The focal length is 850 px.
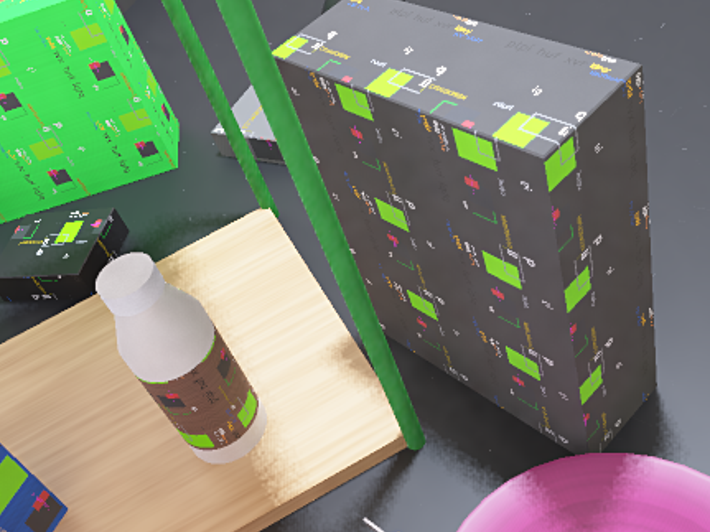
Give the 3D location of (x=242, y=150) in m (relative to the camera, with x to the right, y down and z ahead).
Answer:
(-0.078, -0.080, 0.593)

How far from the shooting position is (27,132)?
26.68 inches

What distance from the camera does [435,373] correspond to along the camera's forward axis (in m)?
0.503

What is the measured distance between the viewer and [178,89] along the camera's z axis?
0.811 meters

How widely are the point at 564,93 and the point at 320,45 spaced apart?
0.123m

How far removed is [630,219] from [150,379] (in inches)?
9.55

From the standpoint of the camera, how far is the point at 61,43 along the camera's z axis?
2.066 feet

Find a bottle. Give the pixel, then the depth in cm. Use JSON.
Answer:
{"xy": [182, 359], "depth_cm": 42.3}

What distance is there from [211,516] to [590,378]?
0.710 ft

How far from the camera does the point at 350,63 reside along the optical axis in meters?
0.368

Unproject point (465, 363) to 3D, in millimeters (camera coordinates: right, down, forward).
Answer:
(61, 53, 469)

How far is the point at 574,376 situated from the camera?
0.385 m

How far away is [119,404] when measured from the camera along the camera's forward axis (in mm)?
538

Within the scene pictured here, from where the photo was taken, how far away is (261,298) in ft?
1.865

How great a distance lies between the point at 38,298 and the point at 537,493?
0.413 metres
